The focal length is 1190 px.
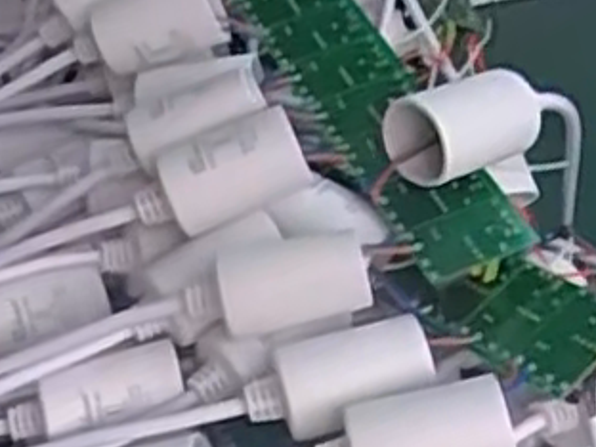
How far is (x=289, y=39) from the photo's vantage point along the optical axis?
16.44 inches

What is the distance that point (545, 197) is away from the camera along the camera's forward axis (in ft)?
1.55

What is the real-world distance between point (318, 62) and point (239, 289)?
103 millimetres

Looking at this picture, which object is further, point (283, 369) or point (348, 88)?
point (348, 88)

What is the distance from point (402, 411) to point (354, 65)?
0.14 meters

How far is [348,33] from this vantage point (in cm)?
41.5

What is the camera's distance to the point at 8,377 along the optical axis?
0.35m

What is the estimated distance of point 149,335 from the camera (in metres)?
0.36

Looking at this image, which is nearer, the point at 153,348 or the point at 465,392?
the point at 465,392

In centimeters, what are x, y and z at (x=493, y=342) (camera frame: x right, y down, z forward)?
(5.8, 3.5, 35.5)

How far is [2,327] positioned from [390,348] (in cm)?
13.1

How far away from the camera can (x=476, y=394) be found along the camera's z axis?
0.32m

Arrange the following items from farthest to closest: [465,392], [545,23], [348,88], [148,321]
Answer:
[545,23]
[348,88]
[148,321]
[465,392]

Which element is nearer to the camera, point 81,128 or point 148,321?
point 148,321

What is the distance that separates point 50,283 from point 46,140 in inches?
3.13

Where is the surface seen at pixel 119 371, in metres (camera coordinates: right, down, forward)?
(-0.054, 0.045, 0.362)

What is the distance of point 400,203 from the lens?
372mm

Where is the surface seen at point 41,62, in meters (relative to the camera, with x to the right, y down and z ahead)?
(-0.096, -0.060, 0.440)

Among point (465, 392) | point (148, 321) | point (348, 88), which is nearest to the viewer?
point (465, 392)

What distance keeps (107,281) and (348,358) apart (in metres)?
0.09

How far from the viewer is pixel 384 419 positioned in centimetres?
32.2

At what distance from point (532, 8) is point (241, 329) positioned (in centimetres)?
63.9

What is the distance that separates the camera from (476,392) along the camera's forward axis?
0.32 meters
